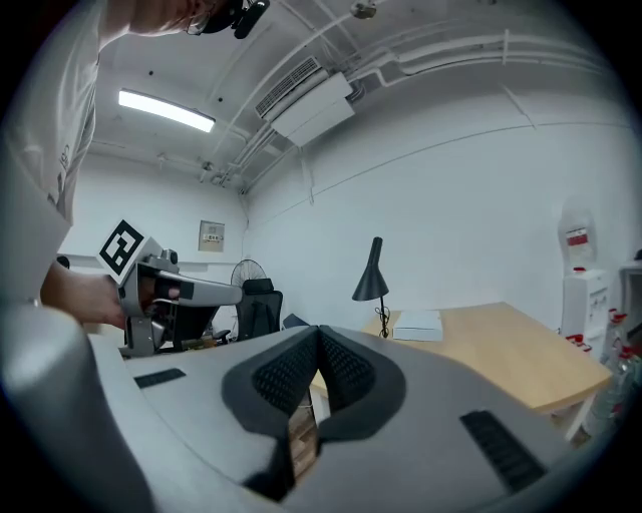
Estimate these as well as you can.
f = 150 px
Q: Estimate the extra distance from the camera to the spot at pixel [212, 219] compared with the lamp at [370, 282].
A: By about 6.1 feet.
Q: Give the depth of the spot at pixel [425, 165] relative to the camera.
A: 3.6 feet, roughly.
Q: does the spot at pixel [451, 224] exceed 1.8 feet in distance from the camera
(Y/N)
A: Y
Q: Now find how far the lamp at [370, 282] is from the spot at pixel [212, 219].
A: Somewhere around 9.8 feet.
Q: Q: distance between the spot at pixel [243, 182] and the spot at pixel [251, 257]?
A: About 5.1 feet.
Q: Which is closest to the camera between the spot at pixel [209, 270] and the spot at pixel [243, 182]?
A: Closer: the spot at pixel [209, 270]
